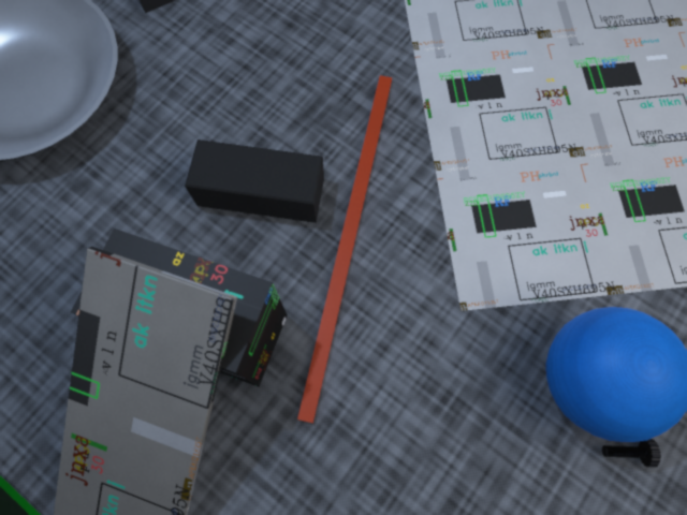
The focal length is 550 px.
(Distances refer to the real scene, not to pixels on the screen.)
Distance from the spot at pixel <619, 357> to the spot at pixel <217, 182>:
0.227 m
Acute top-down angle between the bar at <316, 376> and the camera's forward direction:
13 degrees
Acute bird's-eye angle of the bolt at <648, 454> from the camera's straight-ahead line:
88 degrees
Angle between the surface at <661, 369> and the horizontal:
9 degrees
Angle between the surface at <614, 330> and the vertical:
53 degrees
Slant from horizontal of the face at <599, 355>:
37 degrees
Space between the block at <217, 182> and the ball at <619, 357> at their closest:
0.149 m
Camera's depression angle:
71 degrees
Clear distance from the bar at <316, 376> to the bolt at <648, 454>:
0.154 m
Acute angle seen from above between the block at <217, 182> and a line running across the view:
9 degrees
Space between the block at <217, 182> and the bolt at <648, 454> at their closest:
0.203 m
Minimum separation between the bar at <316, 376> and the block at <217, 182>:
0.017 m
